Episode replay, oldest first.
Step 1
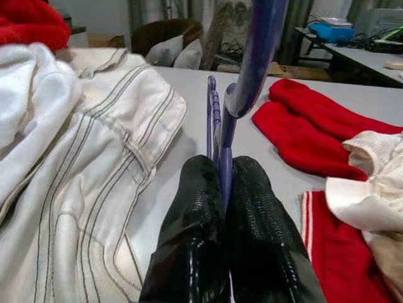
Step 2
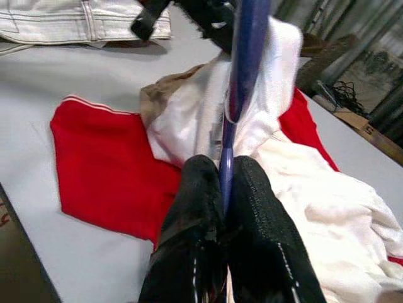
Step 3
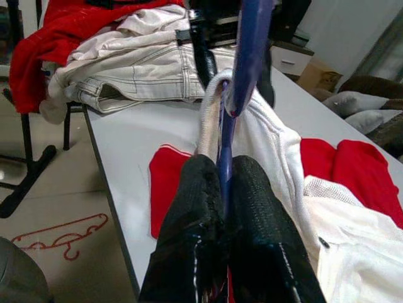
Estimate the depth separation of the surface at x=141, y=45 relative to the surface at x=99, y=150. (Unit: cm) 11.0 cm
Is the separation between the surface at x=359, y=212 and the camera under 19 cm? no
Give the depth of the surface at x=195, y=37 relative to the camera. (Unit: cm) 19.8 cm
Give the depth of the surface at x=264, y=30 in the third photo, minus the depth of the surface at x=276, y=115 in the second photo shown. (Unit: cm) -14.0 cm
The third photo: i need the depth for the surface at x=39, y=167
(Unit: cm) 110.2 cm
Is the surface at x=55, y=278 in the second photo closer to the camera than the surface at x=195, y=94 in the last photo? yes
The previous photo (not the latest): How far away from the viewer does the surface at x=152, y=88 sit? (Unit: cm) 28.8 cm
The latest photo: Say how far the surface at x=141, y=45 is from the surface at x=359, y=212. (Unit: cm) 40.7 cm
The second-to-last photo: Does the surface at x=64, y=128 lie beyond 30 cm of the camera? no
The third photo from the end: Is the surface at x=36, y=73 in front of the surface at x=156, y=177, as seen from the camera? yes
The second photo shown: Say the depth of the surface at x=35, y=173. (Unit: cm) 20.5 cm
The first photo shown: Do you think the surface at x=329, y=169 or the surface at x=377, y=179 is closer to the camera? the surface at x=377, y=179
